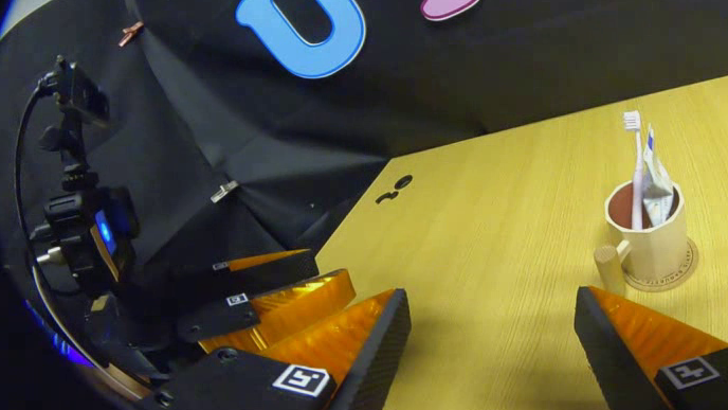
[request] Any idea how far the coaster at (681, 272) is from the spot at (405, 366)? I need it in centimetres. Digits only.
[reply] 36
[request] Any idea how far the spot at (243, 177) is from the spot at (508, 259)? I need it in centimetres. Digits only.
[reply] 93
[request] Any idea how far the spot at (520, 16) is from the spot at (697, 229)? I need it in centimetres. Digits only.
[reply] 46
[request] Any idea how far the spot at (496, 249) is from the spot at (691, 28)? I need it in centimetres. Digits only.
[reply] 53
[request] Does the camera see the spot at (496, 249) from a shorter distance than the coaster at (681, 272)? Answer yes or no.
[reply] no
